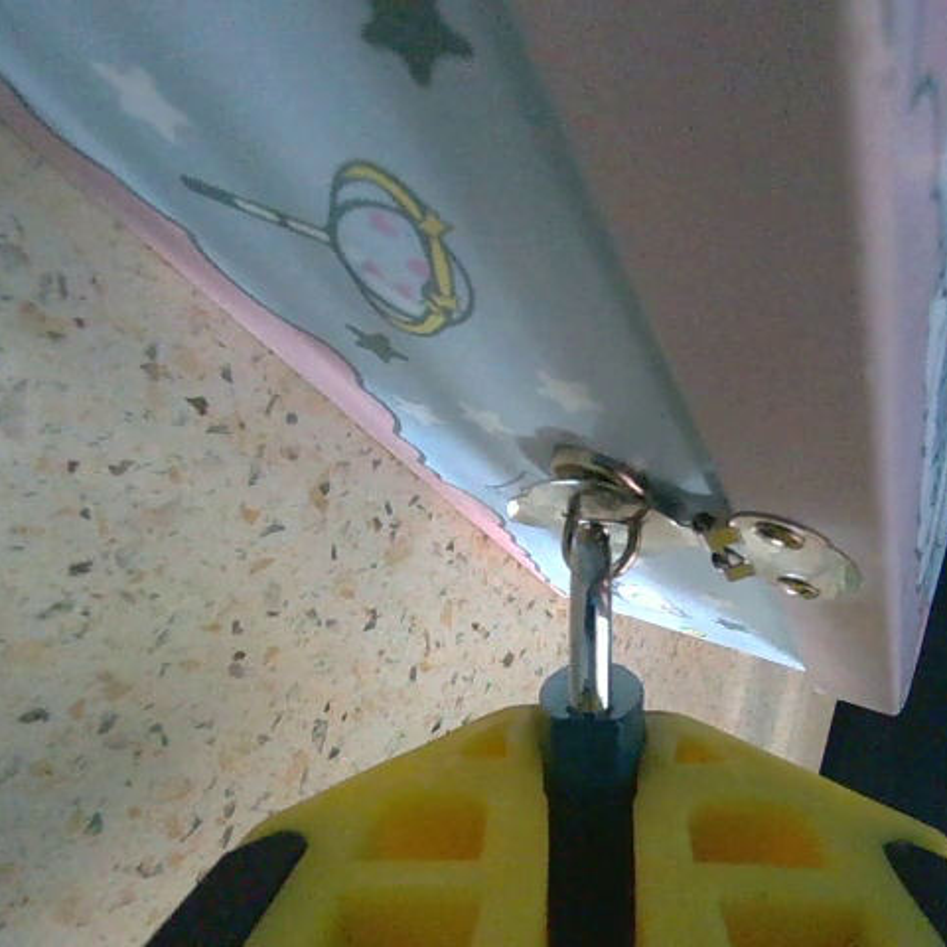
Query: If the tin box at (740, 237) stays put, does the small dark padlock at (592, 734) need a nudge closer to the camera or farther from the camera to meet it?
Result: Closer.
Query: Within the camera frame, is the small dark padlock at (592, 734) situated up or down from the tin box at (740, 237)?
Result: Down.
